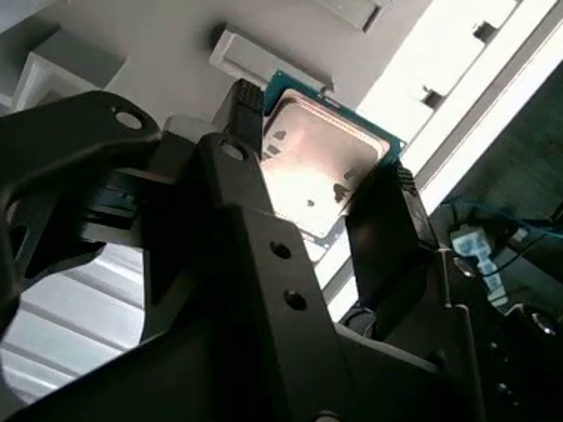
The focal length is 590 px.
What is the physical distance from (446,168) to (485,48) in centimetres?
6.5

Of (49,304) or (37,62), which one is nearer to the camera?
(37,62)

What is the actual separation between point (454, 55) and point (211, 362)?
245 mm

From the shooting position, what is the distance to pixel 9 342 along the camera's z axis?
1.247 ft

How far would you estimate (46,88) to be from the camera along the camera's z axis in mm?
261

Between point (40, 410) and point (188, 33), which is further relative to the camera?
point (188, 33)

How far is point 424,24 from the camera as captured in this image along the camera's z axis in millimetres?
274

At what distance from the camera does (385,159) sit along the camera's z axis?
149mm

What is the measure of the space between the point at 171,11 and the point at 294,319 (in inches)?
8.68

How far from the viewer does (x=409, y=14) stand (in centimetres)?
26.4

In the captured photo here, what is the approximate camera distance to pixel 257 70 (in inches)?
10.58

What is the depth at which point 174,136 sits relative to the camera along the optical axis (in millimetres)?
121

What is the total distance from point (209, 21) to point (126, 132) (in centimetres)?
17.7

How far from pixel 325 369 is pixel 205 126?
0.07m

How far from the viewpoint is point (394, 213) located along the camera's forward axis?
14.0cm

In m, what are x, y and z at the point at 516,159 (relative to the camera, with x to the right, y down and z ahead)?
(0.498, -0.110, 1.238)

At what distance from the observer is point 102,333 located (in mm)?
376

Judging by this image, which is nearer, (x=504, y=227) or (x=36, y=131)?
(x=36, y=131)

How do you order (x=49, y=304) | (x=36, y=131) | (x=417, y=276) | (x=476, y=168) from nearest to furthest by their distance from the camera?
(x=36, y=131) < (x=417, y=276) < (x=49, y=304) < (x=476, y=168)

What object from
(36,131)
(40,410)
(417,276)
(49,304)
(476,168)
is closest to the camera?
(40,410)

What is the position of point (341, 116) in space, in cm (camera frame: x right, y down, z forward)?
(1.5, -2.3, 14.3)

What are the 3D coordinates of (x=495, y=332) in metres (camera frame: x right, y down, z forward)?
(0.038, 0.021, 0.103)

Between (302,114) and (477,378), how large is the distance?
0.08 metres
